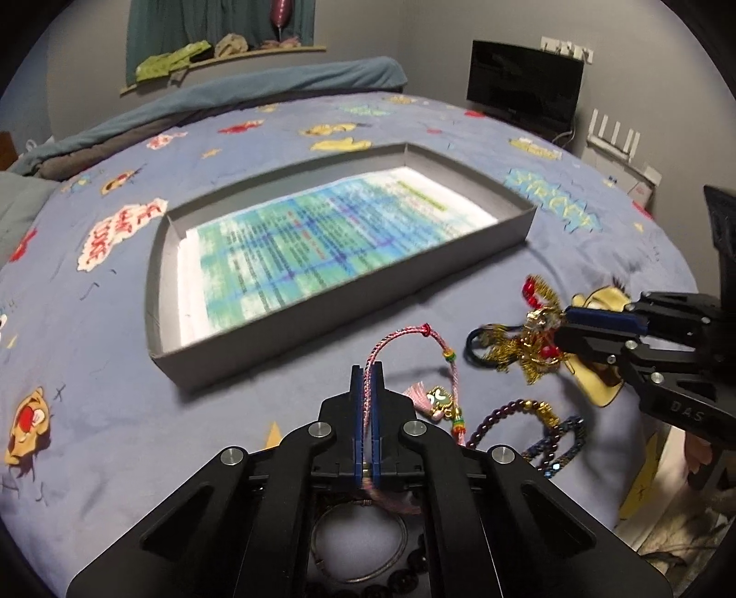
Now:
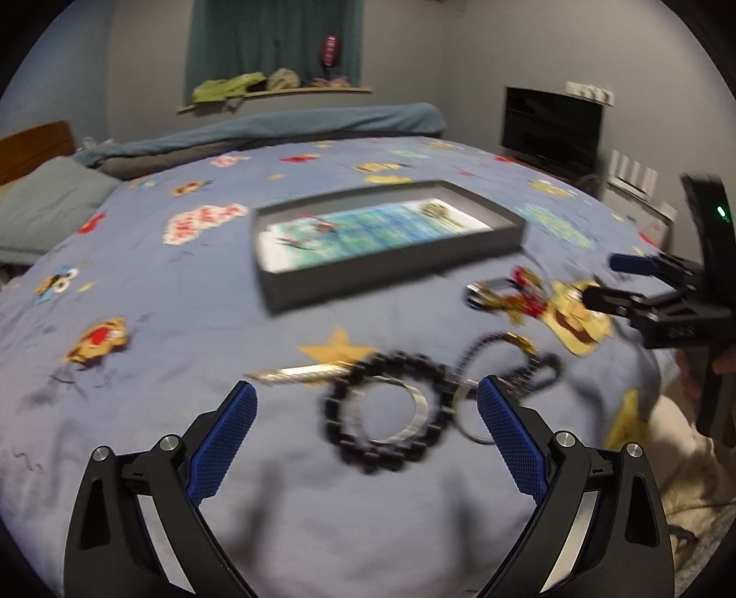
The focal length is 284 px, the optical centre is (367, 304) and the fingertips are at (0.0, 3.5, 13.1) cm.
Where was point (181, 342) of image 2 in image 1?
[90, 441]
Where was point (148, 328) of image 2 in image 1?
[61, 411]
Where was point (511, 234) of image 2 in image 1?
[517, 226]
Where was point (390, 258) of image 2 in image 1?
[344, 292]
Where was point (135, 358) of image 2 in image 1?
[55, 465]
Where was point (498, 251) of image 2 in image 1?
[499, 250]
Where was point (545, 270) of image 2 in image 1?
[560, 277]
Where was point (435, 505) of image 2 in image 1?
out of view
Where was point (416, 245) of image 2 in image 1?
[385, 267]
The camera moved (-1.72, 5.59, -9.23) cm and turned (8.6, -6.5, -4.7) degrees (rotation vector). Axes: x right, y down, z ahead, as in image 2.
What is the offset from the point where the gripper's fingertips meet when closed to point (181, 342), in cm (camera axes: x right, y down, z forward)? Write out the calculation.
Match in image 1: (90, 441)
Lens distortion: too large to triangulate
Depth ≈ 18.9 cm
Right of the camera ≈ -14.9 cm
Down from the camera ≈ 3.0 cm
From the fingertips = (right, down, depth) - fingertips = (-14.9, 3.0, 18.9) - (0.0, 3.5, 13.1) = (-14.9, -0.5, 5.8) cm
Is that point where the fingertips would close? no
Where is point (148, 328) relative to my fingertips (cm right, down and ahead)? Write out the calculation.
Match in image 1: (61, 411)
Lens distortion: too large to triangulate
Depth ≈ 21.1 cm
Right of the camera ≈ -21.0 cm
Down from the camera ≈ 2.3 cm
From the fingertips = (right, down, depth) - fingertips = (-21.0, 2.3, 21.1) - (0.0, 3.5, 13.1) = (-21.0, -1.2, 8.0) cm
Is that point where the fingertips would close? no
